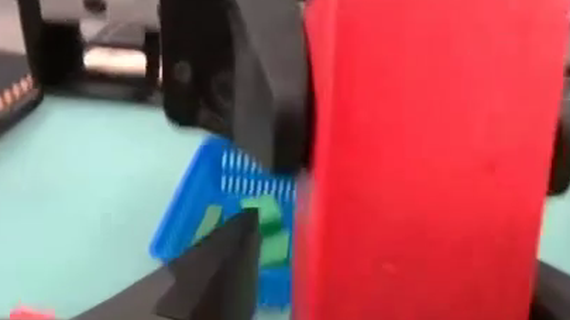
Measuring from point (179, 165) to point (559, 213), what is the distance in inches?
15.42

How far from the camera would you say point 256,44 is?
0.237ft

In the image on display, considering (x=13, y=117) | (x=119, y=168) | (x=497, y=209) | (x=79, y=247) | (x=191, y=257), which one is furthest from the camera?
(x=13, y=117)

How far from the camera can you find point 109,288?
1.158 ft

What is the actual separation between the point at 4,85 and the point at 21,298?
242.3cm

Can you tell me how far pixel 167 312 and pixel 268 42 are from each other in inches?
1.67

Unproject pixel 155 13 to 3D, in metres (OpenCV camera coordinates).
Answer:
(-0.035, -0.040, 0.125)

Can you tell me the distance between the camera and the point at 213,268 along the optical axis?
7.5 centimetres

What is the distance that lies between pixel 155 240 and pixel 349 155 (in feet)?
0.951

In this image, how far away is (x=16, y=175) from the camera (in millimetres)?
451

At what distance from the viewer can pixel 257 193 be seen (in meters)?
0.446

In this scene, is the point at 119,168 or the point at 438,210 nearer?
the point at 438,210

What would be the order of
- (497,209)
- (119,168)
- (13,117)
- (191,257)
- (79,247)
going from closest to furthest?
1. (497,209)
2. (191,257)
3. (79,247)
4. (119,168)
5. (13,117)

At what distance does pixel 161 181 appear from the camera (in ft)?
1.504

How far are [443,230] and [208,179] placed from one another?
1.241 feet

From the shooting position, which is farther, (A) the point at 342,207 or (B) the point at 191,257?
(B) the point at 191,257

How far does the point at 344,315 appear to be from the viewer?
2.37 inches

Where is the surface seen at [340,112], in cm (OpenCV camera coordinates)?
(0.7, -0.6, 5.6)

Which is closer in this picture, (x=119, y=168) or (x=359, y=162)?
(x=359, y=162)

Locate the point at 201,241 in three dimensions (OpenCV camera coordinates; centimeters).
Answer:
(-1.6, 1.6, 8.9)

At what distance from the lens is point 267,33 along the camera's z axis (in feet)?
0.243

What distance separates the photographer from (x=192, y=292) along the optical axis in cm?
6.8
